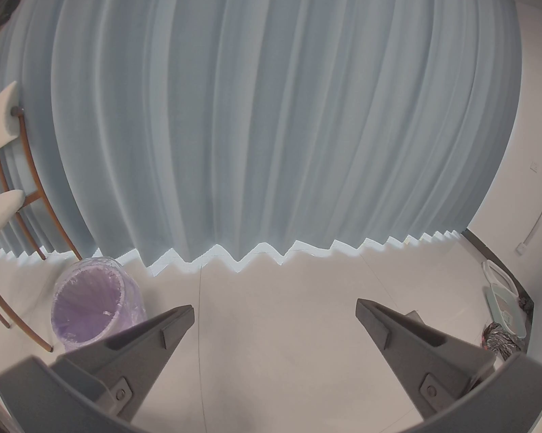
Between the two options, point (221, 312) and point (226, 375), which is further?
point (221, 312)

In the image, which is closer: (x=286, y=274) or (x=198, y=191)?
(x=198, y=191)

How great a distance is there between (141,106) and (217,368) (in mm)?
769

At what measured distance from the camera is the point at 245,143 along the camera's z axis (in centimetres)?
43.9

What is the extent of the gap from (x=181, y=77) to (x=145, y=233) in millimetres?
511

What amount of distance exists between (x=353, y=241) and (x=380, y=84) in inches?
25.89

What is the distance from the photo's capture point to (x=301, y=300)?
1.947 ft

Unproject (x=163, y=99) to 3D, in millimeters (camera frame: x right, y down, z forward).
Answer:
(-252, -273, 329)

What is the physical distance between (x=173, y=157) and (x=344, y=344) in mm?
755

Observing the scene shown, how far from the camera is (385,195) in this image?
2.111 feet

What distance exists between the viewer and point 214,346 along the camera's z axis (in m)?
0.44

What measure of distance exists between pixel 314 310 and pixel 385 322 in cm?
58.0

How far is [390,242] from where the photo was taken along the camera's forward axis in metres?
0.88

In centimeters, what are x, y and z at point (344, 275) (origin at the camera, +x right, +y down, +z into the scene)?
(31.4, 25.1, 69.1)

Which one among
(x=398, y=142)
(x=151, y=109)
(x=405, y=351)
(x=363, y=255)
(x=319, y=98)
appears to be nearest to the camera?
(x=405, y=351)

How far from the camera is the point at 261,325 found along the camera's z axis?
1.686 feet

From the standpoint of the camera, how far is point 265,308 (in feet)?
1.86

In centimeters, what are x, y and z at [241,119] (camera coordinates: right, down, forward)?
(-7.2, -23.5, 39.3)

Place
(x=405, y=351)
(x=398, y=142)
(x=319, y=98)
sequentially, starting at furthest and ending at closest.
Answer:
1. (x=398, y=142)
2. (x=319, y=98)
3. (x=405, y=351)

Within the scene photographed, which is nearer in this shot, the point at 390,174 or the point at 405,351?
the point at 405,351

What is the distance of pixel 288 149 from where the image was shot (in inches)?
19.96

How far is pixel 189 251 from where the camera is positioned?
620 mm

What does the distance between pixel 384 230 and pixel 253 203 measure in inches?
26.34
